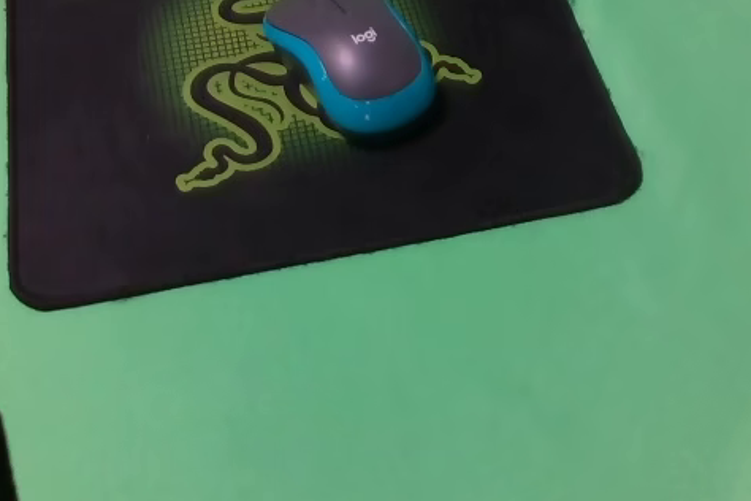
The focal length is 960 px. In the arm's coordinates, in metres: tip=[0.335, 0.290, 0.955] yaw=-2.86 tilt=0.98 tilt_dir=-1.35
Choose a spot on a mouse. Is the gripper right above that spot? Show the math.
Mouse: pixel (362, 56)
Where the gripper would land: below the image
Error right in the image ≈ 0.010 m
Error up in the image ≈ 0.247 m
Image right, in the arm's axes = (cos(yaw), sin(yaw)) = (cos(-2.86), sin(-2.86)) = (-0.961, -0.278)
Image up, in the arm's axes = (-sin(yaw), cos(yaw)) = (0.278, -0.961)
Move = error right × image right + error up × image up = 0.010 × (-0.961, -0.278) + 0.247 × (0.278, -0.961) = (0.059, -0.240) m
Target = tip + move = (0.335, 0.290) + (0.059, -0.240) = (0.394, 0.050) m
Distance to move = √(0.059² + (-0.240)²) = 0.247 m
Lined up (within 0.02 m)? 0.247 ≥ 0.02, so no
